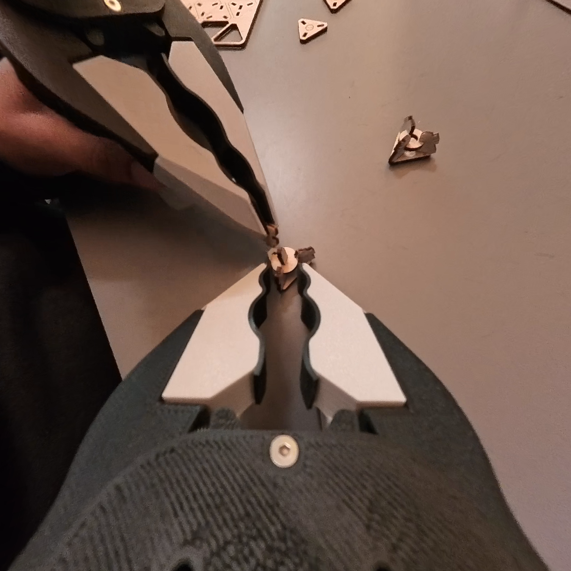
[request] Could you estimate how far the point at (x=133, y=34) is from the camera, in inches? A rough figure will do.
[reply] Roughly 4 inches.
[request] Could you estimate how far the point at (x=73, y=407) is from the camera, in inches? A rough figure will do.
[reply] Roughly 6 inches.
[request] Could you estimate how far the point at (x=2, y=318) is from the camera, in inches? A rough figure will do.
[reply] Roughly 6 inches.
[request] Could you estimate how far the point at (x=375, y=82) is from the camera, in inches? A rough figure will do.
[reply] Roughly 8 inches.
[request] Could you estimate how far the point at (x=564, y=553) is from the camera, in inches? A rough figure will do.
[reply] Roughly 4 inches.
